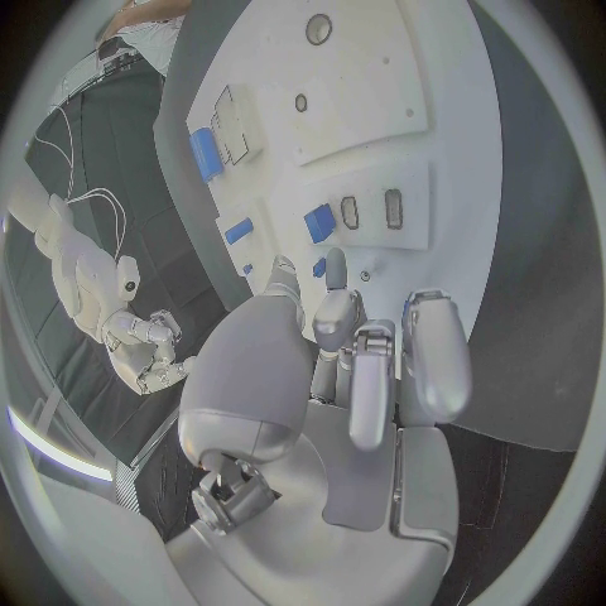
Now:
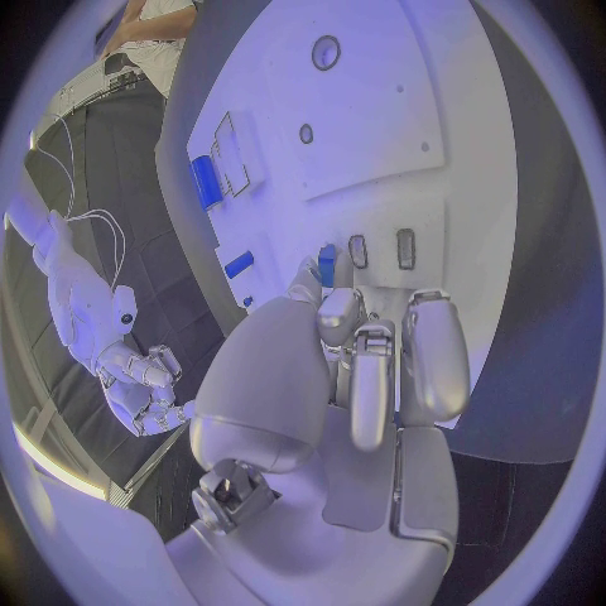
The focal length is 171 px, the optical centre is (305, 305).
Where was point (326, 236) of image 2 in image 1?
[320, 198]
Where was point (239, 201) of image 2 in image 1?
[238, 169]
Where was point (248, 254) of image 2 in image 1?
[247, 221]
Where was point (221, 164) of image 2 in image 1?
[221, 135]
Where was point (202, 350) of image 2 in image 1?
[203, 324]
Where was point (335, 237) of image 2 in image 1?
[328, 200]
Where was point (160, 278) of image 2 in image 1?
[161, 254]
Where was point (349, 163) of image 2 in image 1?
[340, 129]
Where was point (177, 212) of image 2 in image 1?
[177, 187]
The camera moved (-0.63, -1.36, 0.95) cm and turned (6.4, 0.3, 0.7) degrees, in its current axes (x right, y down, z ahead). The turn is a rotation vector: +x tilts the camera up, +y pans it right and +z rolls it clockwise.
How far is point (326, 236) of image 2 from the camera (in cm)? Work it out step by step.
Same point in image 1: (320, 198)
Lens distortion: too large to triangulate
Estimated depth ≈ 14.4 cm
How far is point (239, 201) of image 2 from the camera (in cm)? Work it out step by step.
Same point in image 1: (238, 169)
Lens distortion: too large to triangulate
Estimated depth ≈ 20.0 cm
